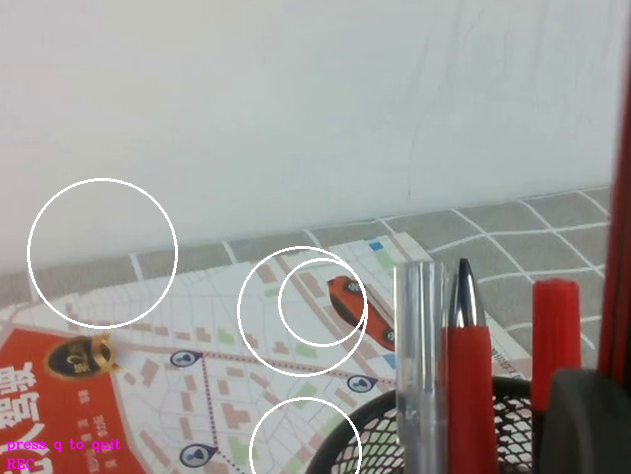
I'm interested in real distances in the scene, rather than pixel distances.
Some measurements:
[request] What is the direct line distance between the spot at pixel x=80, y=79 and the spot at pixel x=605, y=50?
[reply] 299 millimeters
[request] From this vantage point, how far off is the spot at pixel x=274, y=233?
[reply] 439 millimeters
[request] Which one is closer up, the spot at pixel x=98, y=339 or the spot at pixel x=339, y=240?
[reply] the spot at pixel x=98, y=339
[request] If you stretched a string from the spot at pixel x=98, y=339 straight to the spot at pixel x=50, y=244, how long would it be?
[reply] 81 millimeters
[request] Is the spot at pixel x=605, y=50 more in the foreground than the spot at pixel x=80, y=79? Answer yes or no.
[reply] no
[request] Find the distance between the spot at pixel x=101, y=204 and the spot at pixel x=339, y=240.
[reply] 129 millimeters
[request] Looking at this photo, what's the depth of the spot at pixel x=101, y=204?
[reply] 393 millimeters
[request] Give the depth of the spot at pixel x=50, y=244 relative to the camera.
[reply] 396 millimeters
